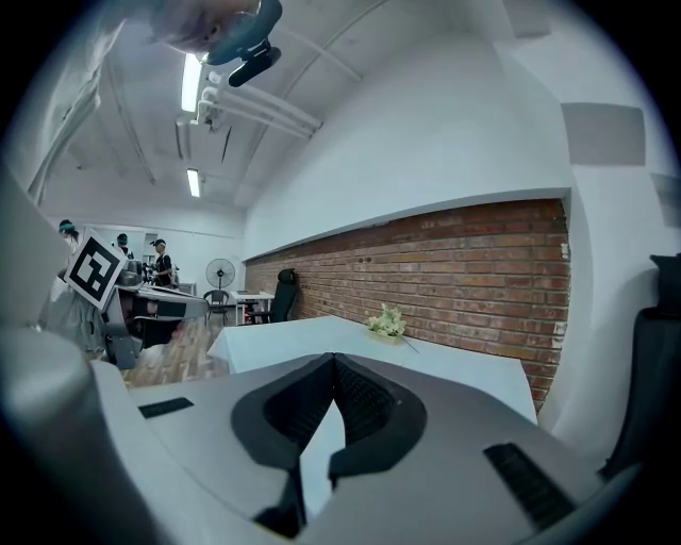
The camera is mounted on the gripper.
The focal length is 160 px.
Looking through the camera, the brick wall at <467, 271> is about 62 cm away.
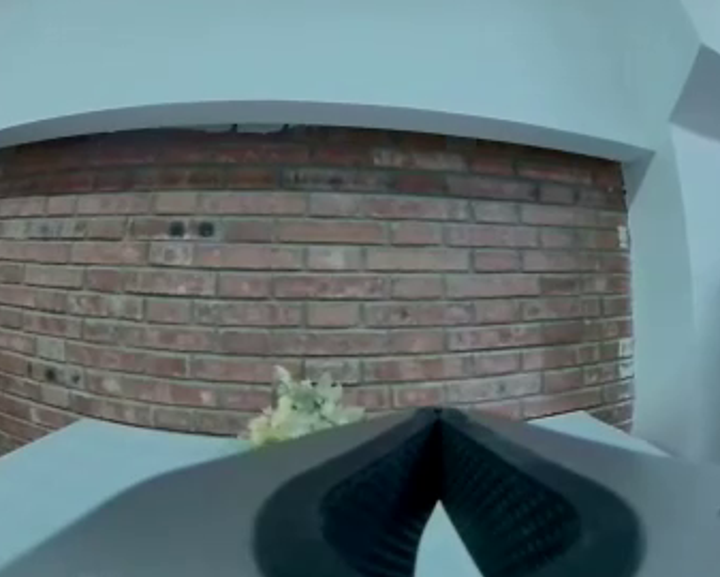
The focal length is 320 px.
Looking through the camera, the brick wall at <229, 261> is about 69 cm away.
